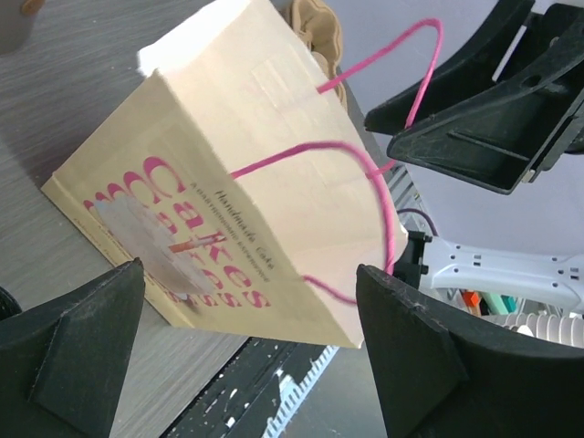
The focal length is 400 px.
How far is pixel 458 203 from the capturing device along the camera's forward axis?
0.85 metres

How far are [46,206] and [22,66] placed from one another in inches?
5.95

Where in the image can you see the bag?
(234, 173)

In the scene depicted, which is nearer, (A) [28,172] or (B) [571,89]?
(B) [571,89]

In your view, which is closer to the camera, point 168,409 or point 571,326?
point 168,409

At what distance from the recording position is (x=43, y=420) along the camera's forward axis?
7.4 cm

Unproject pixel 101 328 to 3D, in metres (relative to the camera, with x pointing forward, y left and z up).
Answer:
(0.103, 0.052, -0.030)

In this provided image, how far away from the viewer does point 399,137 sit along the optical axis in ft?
0.77

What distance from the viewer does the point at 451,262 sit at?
1.778ft

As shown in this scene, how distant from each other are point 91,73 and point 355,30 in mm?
508

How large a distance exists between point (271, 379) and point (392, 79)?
1.897 feet

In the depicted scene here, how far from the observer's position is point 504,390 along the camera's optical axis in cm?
6.4

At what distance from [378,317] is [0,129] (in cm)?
41.3

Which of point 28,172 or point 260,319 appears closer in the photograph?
point 260,319

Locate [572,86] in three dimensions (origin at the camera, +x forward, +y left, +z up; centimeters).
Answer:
(22.1, -14.7, 7.0)

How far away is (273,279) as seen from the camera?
0.862 ft

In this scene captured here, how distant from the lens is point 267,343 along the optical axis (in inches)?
21.42

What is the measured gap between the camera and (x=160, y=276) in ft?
1.19
